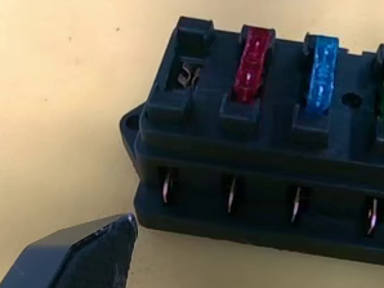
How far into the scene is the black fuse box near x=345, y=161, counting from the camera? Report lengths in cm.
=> 10.9 cm.
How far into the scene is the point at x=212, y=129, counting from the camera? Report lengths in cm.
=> 11.7 cm.
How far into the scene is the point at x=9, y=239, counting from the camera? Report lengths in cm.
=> 13.3 cm.
